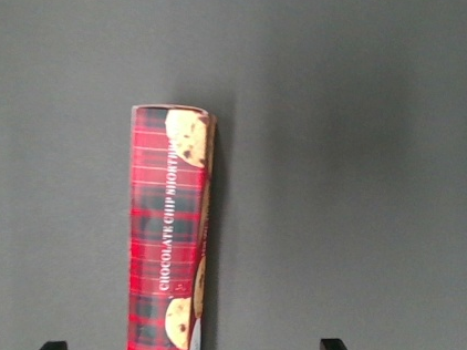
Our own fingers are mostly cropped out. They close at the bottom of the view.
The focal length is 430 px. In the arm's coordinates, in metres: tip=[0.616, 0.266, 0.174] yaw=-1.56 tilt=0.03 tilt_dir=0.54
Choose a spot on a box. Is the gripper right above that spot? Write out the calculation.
Box: pixel (166, 287)
Spot straight below the gripper: (206, 256)
Offset right in the image ≈ -0.020 m
Offset up in the image ≈ -0.005 m
Image right, in the arm's axes = (cos(yaw), sin(yaw)) = (cos(-1.56), sin(-1.56)) = (0.011, -1.000)
Image up, in the arm's axes = (-sin(yaw), cos(yaw)) = (1.000, 0.011)
Move = offset right * image right + offset up * image up = -0.020 * (0.011, -1.000) + (-0.005) * (1.000, 0.011) = (-0.005, 0.020) m
Target = tip + move = (0.616, 0.266) + (-0.005, 0.020) = (0.611, 0.286) m
Distance to move = sqrt((-0.005)^2 + 0.020^2) = 0.021 m
Lined up (within 0.02 m)? 0.021 >= 0.02, so no
